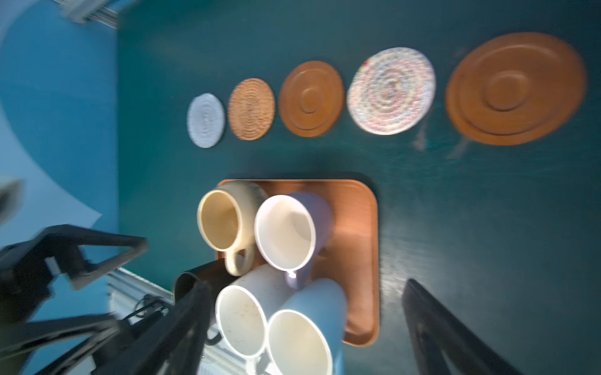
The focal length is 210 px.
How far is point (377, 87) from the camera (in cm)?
28.6
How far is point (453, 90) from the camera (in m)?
0.248
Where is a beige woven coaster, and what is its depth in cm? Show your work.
Position in the image: (390, 90)
Edge pixels: (364, 63), (420, 119)
Apparent span = √((420 − 364)² + (119 − 63)²) = 79 px
True span ≈ 10.5 cm
Distance from the camera = focal length × true span / apparent span = 210 × 10.5 / 79 = 27.9 cm
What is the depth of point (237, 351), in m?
0.289
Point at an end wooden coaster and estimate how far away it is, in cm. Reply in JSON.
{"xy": [515, 88], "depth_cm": 22.4}
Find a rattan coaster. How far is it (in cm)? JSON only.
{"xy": [251, 109], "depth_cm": 38.8}
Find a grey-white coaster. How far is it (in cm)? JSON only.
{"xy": [205, 120], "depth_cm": 44.3}
